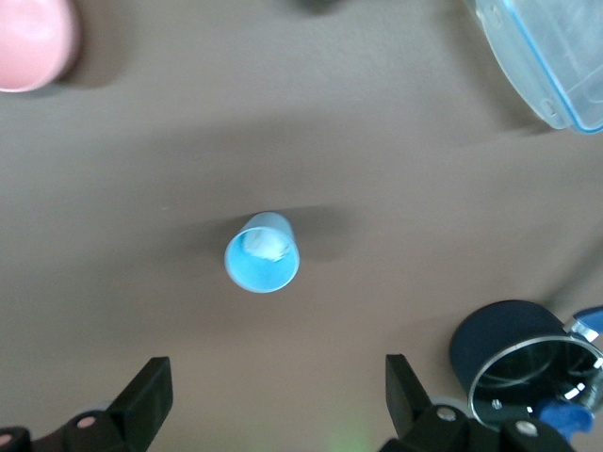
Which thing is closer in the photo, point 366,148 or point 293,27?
point 293,27

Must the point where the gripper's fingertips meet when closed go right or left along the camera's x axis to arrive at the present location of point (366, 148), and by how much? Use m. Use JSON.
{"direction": "right", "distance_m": 0.085}

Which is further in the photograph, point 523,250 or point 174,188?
point 523,250

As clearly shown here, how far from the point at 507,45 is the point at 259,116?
0.259 meters

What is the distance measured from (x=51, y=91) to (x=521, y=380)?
717 millimetres

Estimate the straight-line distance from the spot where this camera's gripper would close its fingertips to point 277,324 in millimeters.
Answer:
363

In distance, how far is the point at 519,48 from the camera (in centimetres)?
33.4

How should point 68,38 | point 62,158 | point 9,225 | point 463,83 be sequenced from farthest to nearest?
point 9,225, point 62,158, point 463,83, point 68,38

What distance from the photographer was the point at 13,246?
1.554 ft

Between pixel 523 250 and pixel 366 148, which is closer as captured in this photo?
pixel 366 148

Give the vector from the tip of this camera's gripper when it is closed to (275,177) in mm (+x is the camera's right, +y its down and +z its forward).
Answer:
(-23, -120, 276)

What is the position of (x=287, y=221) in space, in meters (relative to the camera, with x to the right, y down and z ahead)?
(-0.020, -0.007, 0.459)

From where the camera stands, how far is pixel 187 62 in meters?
0.393

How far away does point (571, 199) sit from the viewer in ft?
1.467

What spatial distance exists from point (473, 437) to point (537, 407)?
1.415 ft

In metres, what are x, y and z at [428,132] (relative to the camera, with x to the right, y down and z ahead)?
(0.143, -0.110, 0.419)

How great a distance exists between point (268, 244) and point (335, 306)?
13.6cm

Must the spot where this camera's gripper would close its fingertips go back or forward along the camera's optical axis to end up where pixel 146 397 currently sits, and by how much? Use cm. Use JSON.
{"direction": "back", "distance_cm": 3.8}

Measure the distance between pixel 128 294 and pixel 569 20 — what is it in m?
0.593

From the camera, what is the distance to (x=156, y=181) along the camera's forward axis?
44.1cm

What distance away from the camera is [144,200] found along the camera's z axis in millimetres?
450

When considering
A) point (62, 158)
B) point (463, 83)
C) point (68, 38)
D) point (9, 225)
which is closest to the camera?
point (68, 38)

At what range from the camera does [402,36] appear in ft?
1.256

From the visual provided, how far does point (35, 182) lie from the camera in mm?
442

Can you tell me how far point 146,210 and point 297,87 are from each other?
0.238 metres

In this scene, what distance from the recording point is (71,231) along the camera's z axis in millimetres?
466

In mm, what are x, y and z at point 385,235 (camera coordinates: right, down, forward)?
(105, 11, 467)
